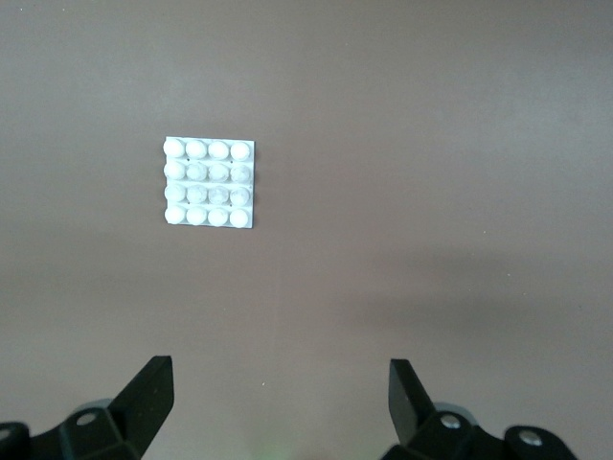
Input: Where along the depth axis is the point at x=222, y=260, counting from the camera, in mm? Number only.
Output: 572
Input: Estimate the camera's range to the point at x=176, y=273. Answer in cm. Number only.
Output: 57.8
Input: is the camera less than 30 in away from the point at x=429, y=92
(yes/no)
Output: yes
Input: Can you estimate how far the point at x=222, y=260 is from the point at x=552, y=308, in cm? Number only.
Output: 51.5
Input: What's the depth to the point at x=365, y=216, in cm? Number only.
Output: 55.2
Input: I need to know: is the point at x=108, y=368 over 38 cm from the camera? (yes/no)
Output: yes
